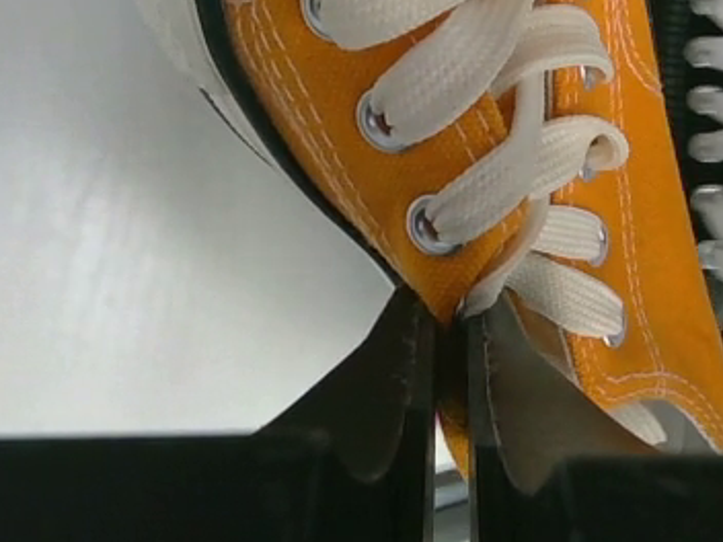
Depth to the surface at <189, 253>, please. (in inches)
Roughly 8.8 in from the viewpoint.
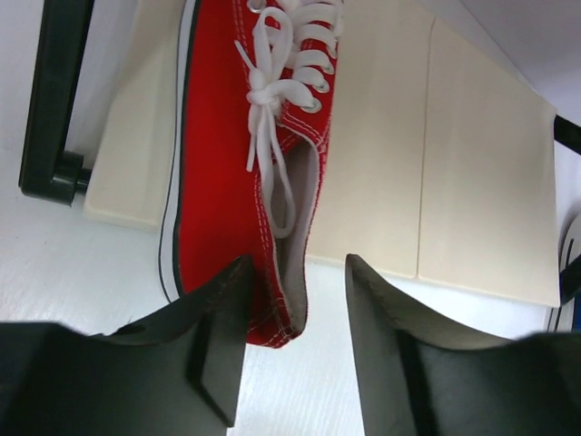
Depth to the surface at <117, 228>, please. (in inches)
Roughly 7.6 in from the viewpoint.
